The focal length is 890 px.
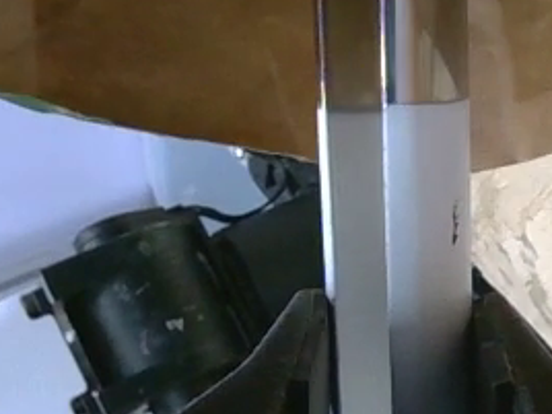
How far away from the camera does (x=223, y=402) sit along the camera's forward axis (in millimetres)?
97

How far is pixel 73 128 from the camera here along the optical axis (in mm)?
715

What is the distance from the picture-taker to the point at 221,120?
0.565 ft

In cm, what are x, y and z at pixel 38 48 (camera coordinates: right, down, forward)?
(-3.9, -2.6, 15.5)

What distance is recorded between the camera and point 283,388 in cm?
9.9

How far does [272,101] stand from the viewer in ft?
0.570

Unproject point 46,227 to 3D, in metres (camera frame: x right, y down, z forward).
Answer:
(-0.184, 0.017, 0.766)

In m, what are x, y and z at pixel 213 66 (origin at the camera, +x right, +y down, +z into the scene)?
(-0.011, -0.026, 0.168)

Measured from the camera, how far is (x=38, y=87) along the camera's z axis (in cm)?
15.7

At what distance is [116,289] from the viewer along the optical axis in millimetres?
375

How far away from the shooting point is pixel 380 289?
0.120m

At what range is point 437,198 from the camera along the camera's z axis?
11.9cm
